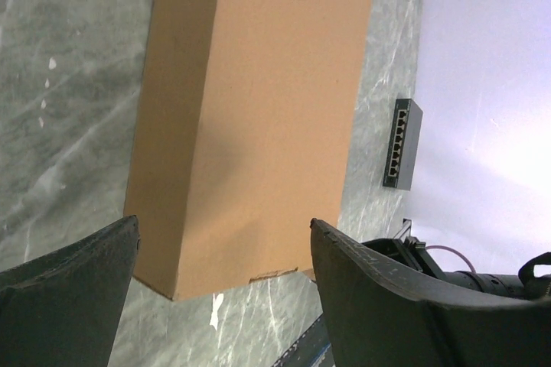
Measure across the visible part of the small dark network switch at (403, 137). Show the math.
Actual span ~ 15.8 cm
Edges: (396, 188), (410, 98)
Apparent span = sqrt((410 - 396)**2 + (188 - 98)**2) = 91 px
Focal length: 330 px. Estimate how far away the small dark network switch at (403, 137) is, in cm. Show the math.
Depth = focal length * actual span / apparent span = 330 * 15.8 / 91 = 57.3 cm
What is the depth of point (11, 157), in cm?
15.8
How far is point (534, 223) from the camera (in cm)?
64.3
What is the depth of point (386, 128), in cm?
56.6
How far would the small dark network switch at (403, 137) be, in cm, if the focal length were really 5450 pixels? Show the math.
Depth = focal length * actual span / apparent span = 5450 * 15.8 / 91 = 946.3 cm
